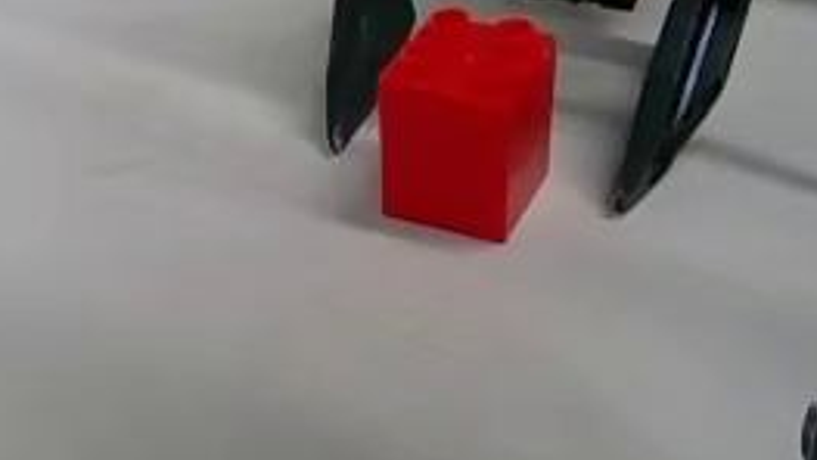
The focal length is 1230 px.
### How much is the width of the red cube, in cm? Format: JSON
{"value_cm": 3.8}

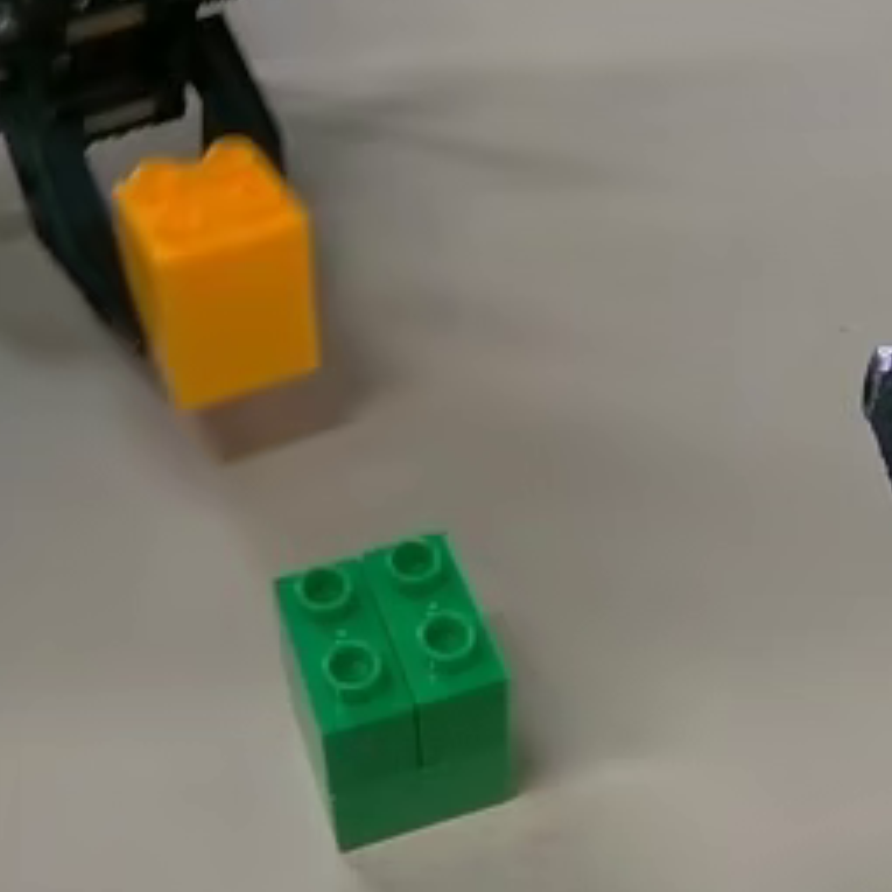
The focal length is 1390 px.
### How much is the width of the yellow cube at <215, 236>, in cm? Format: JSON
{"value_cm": 3.5}

